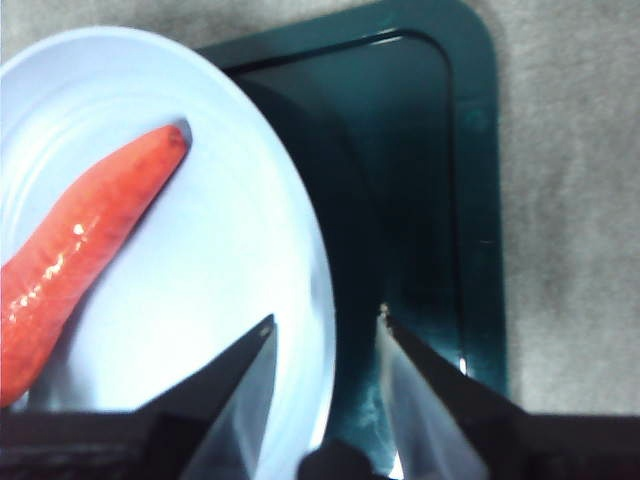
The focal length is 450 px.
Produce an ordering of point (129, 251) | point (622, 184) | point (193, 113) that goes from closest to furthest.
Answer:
point (622, 184) → point (193, 113) → point (129, 251)

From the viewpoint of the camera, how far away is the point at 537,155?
0.135 meters

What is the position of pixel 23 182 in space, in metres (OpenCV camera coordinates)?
(-0.134, -0.025, 0.200)

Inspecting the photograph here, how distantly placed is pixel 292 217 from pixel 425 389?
0.249 ft

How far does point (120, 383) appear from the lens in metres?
0.198

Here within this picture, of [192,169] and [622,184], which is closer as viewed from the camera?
[622,184]

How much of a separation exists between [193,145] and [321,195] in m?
0.054

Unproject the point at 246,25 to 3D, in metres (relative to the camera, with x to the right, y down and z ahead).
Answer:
(-0.030, -0.079, 0.167)

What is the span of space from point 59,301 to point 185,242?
5.3cm

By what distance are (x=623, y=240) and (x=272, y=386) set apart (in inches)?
4.17

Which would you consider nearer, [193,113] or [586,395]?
[586,395]

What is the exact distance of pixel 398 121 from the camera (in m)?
0.147

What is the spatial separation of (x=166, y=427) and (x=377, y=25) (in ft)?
0.426

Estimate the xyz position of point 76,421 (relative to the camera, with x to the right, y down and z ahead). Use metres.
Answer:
(-0.032, 0.023, 0.057)

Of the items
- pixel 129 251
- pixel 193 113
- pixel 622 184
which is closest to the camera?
pixel 622 184

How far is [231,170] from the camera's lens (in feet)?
0.541

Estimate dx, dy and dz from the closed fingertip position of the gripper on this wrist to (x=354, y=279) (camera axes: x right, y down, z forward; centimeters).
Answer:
(0.8, -1.5, 3.5)

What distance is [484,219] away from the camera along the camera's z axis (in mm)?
135

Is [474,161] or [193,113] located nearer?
[474,161]

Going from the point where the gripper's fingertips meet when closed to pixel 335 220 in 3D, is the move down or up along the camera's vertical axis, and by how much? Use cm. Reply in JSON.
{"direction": "up", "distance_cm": 3.6}

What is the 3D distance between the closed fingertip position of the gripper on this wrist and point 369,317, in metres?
0.037

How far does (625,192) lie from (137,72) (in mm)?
162

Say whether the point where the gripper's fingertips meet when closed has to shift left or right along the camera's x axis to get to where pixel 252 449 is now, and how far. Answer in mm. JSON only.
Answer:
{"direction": "left", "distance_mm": 18}

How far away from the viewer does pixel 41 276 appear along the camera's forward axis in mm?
171

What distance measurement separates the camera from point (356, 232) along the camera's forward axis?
0.512ft

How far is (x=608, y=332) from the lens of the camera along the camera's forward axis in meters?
0.132

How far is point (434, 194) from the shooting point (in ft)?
0.472
